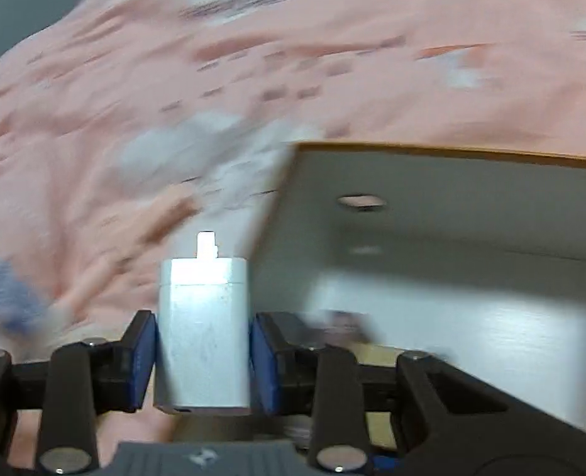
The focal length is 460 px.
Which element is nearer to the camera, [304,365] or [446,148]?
[304,365]

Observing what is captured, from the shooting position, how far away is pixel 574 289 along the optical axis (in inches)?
11.61

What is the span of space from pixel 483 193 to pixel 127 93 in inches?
17.17

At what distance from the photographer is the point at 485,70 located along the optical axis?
403 mm

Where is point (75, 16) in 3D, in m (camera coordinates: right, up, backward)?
(-0.432, 0.459, -0.816)

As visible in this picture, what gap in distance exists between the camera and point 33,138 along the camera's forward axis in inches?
20.46

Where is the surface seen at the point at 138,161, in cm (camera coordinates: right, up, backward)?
(-15.8, 7.9, -46.5)

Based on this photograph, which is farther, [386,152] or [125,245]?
[125,245]

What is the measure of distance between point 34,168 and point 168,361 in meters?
0.445

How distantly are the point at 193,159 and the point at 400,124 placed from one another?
0.209m

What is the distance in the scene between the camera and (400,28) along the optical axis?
19.79 inches

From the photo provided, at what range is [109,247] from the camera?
0.427 metres

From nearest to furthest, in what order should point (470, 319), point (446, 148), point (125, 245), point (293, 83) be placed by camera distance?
1. point (446, 148)
2. point (470, 319)
3. point (125, 245)
4. point (293, 83)

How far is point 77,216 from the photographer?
0.458m

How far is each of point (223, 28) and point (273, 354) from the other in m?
0.571

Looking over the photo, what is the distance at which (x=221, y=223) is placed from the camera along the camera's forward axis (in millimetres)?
439

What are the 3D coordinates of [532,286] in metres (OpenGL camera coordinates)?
(0.175, -0.036, -0.309)

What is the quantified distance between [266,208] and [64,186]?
305mm

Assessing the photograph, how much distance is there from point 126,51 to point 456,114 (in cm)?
45.5

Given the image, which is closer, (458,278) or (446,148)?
(446,148)

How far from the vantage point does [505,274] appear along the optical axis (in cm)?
32.1

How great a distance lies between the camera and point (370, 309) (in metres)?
0.347

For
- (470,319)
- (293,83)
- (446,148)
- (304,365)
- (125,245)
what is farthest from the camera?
(293,83)
